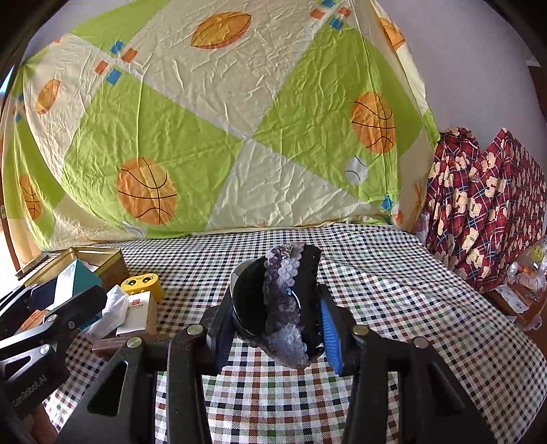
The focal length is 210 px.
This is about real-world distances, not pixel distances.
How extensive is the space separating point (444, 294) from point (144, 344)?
13.70 inches

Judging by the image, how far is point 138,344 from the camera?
61 mm

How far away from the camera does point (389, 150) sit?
435mm

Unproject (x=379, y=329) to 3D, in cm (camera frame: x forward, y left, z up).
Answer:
(20.1, -11.7, -10.7)

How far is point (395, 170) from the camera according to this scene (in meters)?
0.448

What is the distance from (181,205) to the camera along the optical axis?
0.421 m

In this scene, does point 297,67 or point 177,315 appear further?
point 297,67

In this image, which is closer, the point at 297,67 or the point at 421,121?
the point at 297,67

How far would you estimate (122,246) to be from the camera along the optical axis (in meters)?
0.426

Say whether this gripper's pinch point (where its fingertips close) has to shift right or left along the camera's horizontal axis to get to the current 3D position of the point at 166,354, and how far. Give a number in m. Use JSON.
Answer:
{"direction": "left", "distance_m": 0.044}

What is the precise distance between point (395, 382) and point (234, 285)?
0.565 feet

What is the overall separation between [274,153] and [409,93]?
17.77 inches

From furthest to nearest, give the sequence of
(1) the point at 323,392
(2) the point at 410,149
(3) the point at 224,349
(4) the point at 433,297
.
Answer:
(2) the point at 410,149 > (4) the point at 433,297 > (1) the point at 323,392 > (3) the point at 224,349

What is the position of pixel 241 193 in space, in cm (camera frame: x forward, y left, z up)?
(43.7, 7.2, 8.8)

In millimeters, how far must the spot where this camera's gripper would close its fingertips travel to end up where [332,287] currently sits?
179

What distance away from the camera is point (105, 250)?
0.312m

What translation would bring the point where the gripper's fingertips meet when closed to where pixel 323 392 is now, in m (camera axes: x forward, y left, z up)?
(0.010, -0.040, -0.098)

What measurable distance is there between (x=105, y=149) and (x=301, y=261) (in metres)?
0.513

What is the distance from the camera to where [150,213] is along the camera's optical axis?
412 mm

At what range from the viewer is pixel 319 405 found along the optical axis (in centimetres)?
12.7

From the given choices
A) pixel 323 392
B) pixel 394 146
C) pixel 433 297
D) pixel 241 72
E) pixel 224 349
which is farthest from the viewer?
pixel 394 146

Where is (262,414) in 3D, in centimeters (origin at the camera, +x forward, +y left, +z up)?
(12.1, 1.1, -14.2)

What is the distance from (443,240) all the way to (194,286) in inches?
24.06

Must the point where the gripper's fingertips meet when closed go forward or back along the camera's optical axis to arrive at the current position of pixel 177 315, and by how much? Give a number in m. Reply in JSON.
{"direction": "forward", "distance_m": 0.106}

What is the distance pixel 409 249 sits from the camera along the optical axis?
37.2 cm

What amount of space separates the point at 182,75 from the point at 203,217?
1.084ft

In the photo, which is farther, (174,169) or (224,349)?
(174,169)
